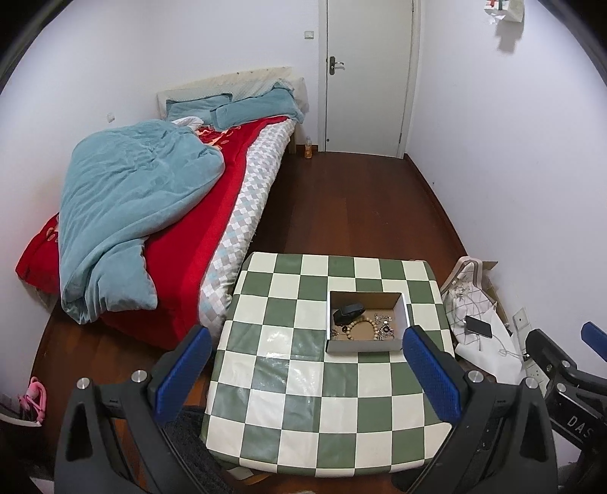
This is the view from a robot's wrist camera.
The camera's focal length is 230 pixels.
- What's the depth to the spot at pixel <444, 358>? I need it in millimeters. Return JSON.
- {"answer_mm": 79}
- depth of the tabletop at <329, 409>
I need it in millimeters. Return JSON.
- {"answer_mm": 406}
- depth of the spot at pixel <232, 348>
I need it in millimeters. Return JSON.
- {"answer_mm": 499}
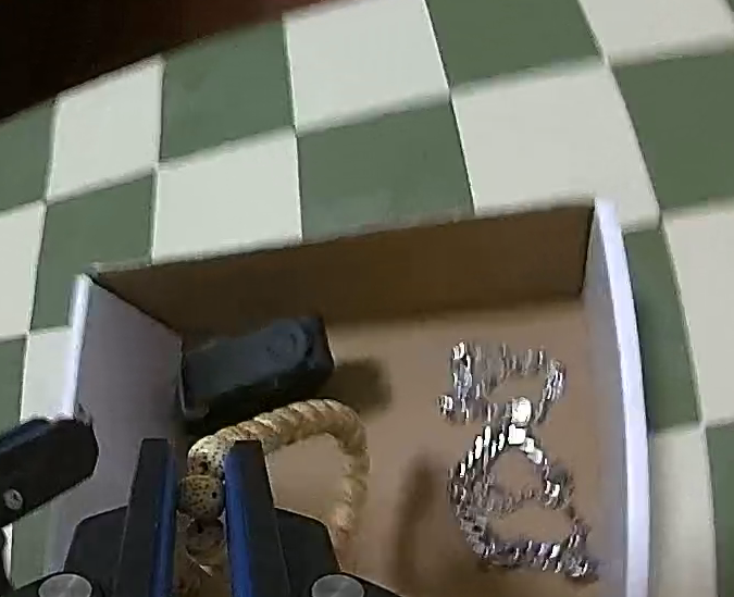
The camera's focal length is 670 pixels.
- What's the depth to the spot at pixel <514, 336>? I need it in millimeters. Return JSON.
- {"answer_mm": 253}
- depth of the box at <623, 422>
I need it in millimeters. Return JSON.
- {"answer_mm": 168}
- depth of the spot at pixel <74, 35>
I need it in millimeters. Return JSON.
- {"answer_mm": 1096}
